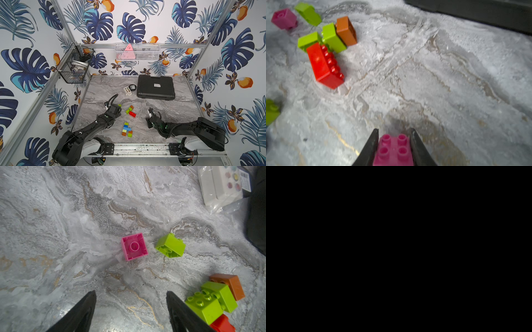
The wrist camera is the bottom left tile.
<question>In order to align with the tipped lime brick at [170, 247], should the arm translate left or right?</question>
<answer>right</answer>
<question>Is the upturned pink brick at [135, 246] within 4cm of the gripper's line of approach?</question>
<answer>yes</answer>
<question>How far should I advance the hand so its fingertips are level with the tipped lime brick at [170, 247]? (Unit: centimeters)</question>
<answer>5.6</answer>
